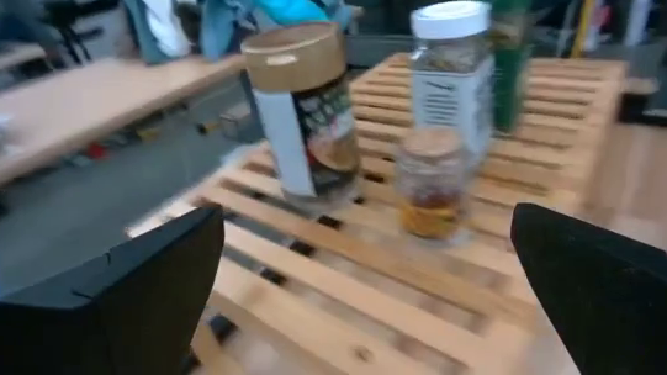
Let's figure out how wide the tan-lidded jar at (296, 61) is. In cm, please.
5.4 centimetres or so.
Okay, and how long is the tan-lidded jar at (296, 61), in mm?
Roughly 118 millimetres.
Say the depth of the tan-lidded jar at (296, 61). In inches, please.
It's 8.4 inches away.
